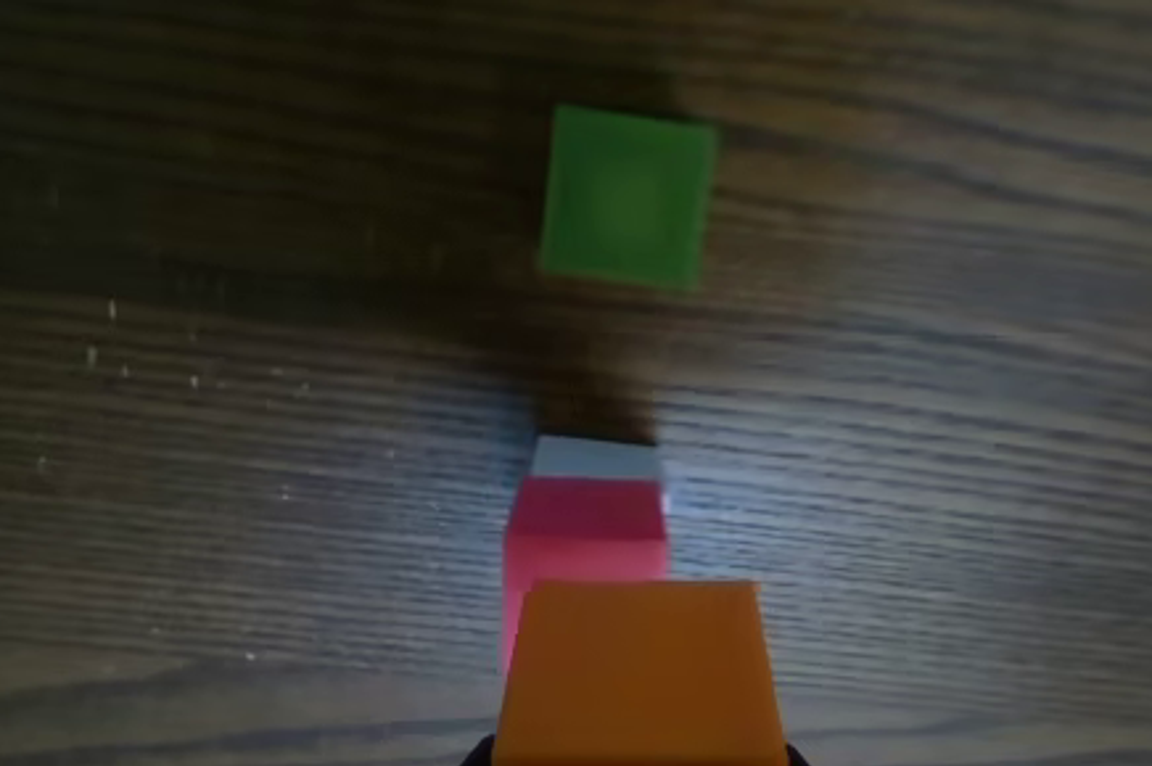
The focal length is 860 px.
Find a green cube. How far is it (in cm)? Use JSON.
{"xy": [630, 194], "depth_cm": 13.8}
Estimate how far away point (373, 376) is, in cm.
17.3
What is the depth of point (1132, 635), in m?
0.199
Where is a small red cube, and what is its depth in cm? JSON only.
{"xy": [587, 550], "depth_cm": 13.2}
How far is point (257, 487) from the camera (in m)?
0.180
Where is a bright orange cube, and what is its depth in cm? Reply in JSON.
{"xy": [643, 714], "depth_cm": 8.3}
